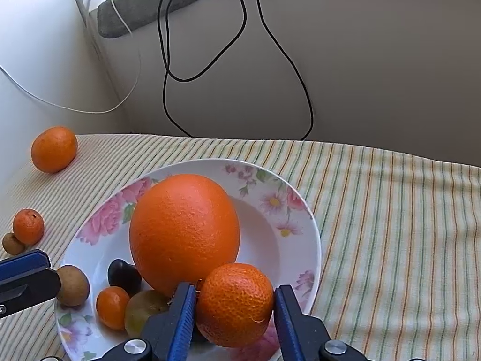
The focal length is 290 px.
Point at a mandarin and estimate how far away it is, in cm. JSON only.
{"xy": [235, 305], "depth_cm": 10.7}
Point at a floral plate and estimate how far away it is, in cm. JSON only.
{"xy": [304, 232], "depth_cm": 15.9}
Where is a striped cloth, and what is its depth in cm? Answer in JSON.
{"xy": [440, 251], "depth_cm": 15.6}
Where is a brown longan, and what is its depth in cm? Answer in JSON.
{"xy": [72, 285], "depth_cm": 15.2}
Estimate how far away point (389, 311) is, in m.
0.14
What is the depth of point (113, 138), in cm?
35.9
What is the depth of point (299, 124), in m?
0.45
